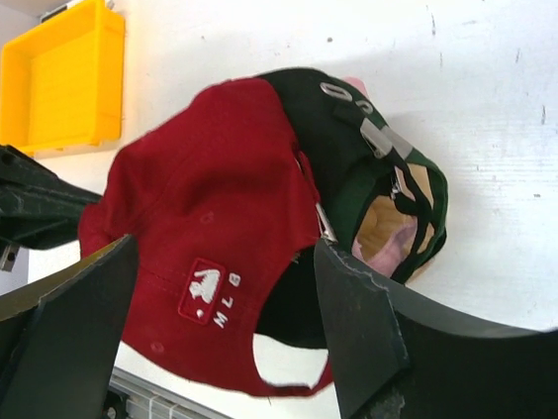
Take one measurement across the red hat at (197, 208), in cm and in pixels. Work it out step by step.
True size: about 15.3 cm
Edge pixels: (190, 105), (210, 384)
Size in the image = sqrt((210 - 190)^2 + (384 - 105)^2) = 280 px
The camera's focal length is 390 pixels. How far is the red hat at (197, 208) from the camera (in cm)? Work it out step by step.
Depth = focal length * true size / size in the image = 390 * 15.3 / 280 = 21.3 cm
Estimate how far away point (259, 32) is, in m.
0.515
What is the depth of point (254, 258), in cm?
19.0
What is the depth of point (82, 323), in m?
0.097
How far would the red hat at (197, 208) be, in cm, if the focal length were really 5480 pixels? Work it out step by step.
Depth = focal length * true size / size in the image = 5480 * 15.3 / 280 = 299.4 cm
